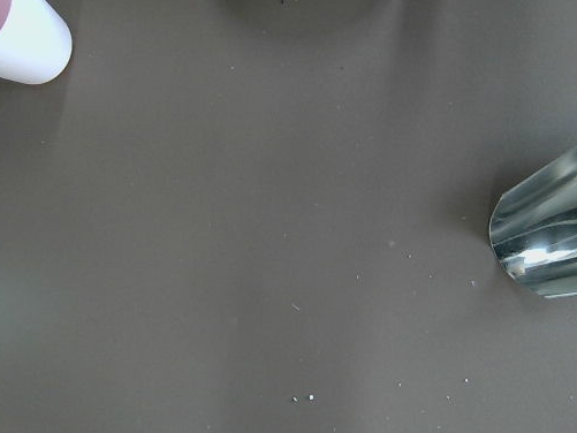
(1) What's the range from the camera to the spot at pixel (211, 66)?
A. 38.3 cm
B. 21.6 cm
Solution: A
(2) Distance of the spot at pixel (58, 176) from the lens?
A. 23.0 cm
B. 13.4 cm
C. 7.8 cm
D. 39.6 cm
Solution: D
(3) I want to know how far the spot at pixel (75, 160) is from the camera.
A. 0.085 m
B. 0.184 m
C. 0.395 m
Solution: C
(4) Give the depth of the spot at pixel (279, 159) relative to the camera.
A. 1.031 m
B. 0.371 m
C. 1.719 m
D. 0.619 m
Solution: B
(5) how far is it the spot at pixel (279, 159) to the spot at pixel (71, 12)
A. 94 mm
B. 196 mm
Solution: B
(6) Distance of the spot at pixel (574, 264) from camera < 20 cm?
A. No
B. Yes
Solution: A
